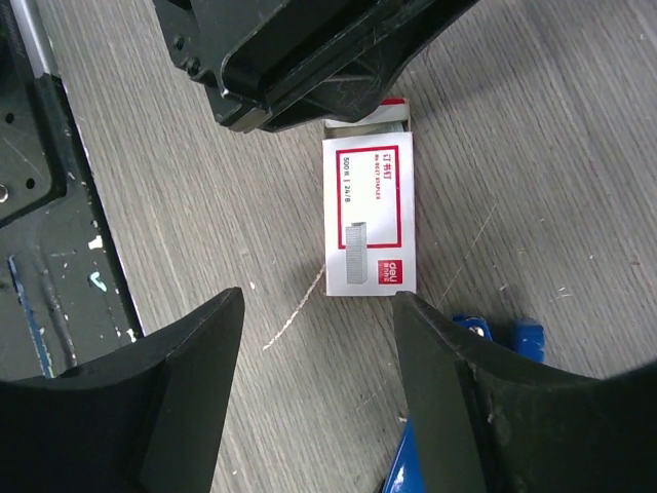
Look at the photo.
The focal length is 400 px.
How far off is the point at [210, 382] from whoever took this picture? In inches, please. The camera is 4.3 inches from the point at [210, 382].
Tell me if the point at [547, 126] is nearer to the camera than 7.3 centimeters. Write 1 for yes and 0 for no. 0
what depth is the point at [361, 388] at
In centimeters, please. Maybe 18.3 centimeters.
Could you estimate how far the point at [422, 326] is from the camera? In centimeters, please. It's about 10.8 centimeters away.
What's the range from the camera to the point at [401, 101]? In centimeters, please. Maybe 17.0 centimeters.
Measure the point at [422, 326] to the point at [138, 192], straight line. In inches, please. I'd say 6.7 inches.
